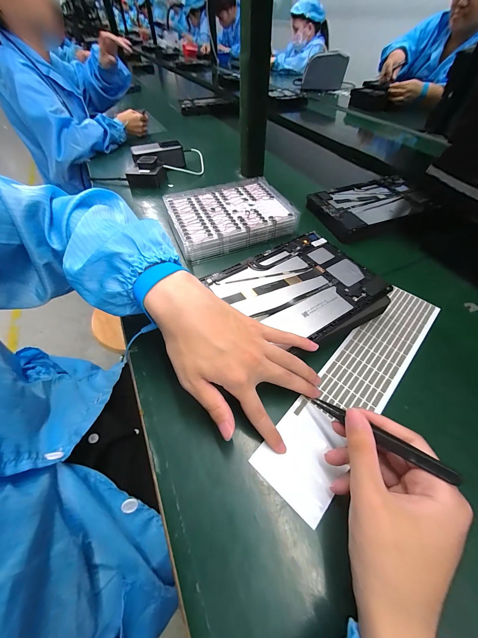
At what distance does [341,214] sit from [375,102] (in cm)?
99.4

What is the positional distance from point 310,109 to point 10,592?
5.096 feet

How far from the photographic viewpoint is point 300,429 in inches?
9.72

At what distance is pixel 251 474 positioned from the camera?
224 mm

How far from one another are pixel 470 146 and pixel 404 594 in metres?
0.675

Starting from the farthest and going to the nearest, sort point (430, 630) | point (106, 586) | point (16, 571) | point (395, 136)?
1. point (395, 136)
2. point (106, 586)
3. point (16, 571)
4. point (430, 630)

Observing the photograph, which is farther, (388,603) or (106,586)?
(106,586)

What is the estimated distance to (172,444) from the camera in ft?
0.787

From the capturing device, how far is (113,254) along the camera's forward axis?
0.706 ft

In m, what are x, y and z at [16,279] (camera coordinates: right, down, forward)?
(-0.272, -0.048, 0.297)

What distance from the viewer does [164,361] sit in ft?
0.967

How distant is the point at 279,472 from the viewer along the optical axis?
0.741 feet

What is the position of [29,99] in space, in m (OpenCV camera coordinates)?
(-0.567, -0.593, 0.659)

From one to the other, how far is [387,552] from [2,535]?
25.1 cm

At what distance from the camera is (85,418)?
0.328m

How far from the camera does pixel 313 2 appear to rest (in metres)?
1.611

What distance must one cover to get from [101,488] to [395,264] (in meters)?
0.564

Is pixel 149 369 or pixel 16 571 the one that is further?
pixel 149 369

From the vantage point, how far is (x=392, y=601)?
0.134 meters

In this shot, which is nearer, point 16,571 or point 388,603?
point 388,603

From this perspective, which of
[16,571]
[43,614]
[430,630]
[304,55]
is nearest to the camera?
[430,630]

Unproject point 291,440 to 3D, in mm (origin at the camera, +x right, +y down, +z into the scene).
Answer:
(52, 121, 242)

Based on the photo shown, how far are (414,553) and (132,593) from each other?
1.163ft
